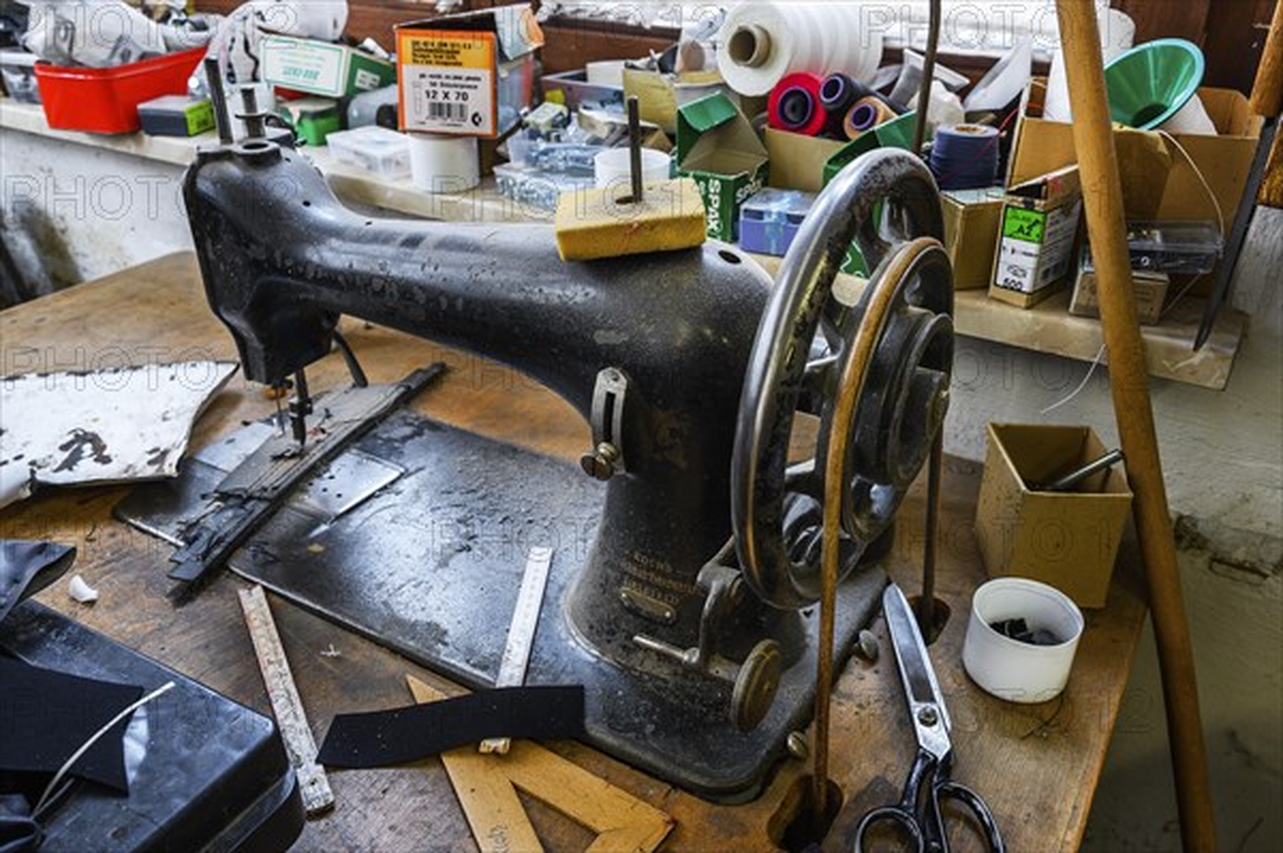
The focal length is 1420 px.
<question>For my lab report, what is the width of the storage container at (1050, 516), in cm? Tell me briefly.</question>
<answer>The true width of the storage container at (1050, 516) is 10.5 cm.</answer>
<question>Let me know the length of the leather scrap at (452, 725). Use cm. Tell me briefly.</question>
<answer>The real-world length of the leather scrap at (452, 725) comes to approximately 15.8 cm.</answer>
